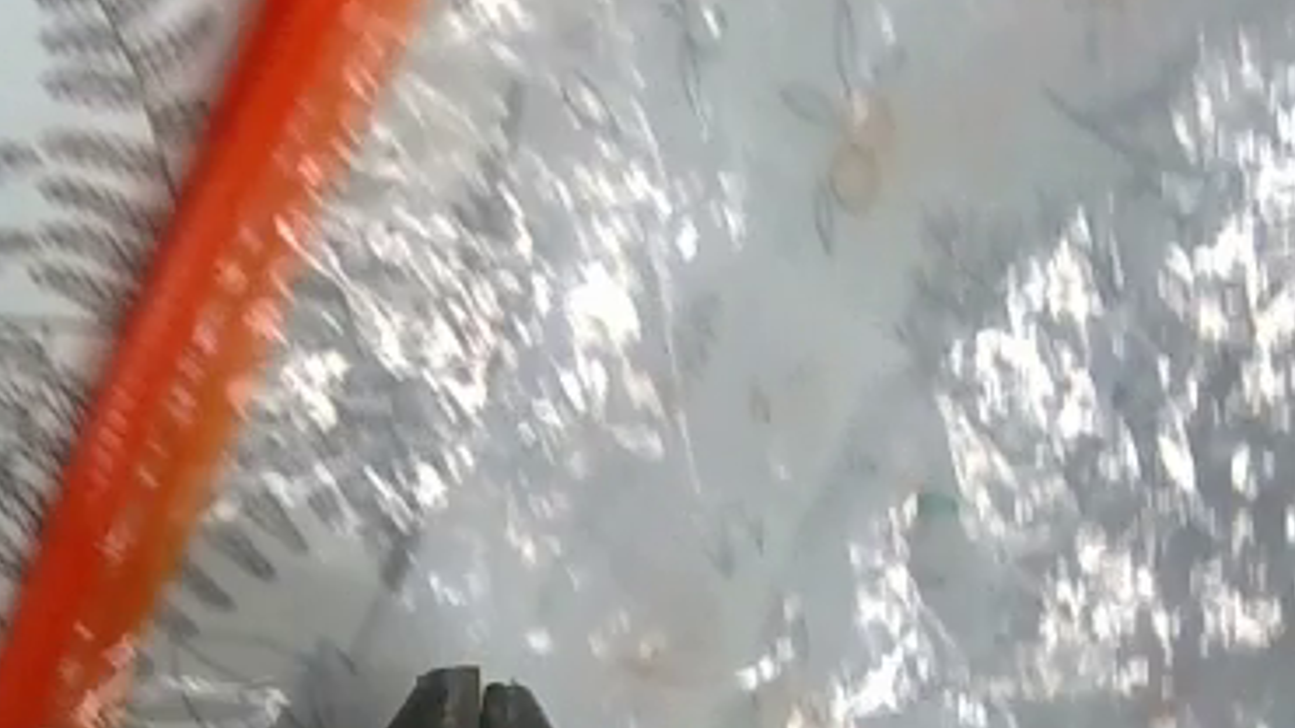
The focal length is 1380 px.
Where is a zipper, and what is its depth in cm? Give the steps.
Pixel: (218, 292)
Edge pixels: (145, 279), (274, 332)
Span in the image = √((274 - 145)² + (332 - 279)²) = 139 px
Actual span ≈ 1.4 cm
Depth = focal length · actual span / span in the image = 1380 · 1.4 / 139 = 13.9 cm
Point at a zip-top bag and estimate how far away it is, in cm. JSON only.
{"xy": [971, 393], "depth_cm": 21.2}
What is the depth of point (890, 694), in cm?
21.2
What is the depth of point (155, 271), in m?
0.135
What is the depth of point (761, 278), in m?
0.182
